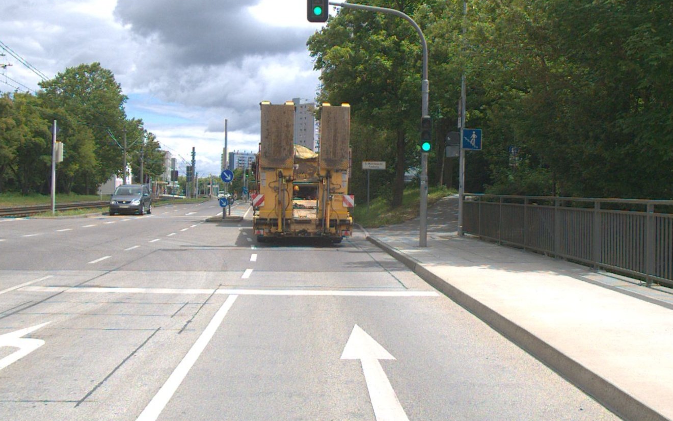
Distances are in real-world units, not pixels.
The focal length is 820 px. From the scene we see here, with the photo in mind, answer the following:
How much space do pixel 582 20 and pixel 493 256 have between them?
4.96 m

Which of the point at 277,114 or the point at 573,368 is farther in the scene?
the point at 277,114

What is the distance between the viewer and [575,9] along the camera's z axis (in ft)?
53.3

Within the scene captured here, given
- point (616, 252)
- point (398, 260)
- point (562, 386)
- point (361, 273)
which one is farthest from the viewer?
point (398, 260)

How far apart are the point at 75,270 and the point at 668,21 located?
1284 cm

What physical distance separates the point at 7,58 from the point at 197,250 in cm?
1736

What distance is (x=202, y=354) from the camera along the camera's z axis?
7.69m

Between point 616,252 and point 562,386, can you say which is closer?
point 562,386

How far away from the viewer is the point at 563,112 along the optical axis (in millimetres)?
20240

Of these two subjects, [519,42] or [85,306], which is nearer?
[85,306]

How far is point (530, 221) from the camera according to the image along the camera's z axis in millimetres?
18206

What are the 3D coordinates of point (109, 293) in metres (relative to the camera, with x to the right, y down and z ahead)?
(-3.29, 1.14, 11.99)

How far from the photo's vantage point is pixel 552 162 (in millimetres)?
20292

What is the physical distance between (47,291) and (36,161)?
62822 mm

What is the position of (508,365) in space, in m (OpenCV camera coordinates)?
(1.51, 1.30, 7.26)

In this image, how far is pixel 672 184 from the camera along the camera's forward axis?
1749 cm

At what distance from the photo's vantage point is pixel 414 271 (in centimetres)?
1544

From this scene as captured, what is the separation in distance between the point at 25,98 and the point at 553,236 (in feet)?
186

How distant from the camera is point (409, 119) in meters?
33.6

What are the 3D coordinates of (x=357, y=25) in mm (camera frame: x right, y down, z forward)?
(862, -7231, 33613)

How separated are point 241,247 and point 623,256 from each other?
33.6ft

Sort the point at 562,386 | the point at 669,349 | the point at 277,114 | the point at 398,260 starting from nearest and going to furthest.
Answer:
the point at 562,386
the point at 669,349
the point at 398,260
the point at 277,114

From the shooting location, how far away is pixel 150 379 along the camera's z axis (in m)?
6.68
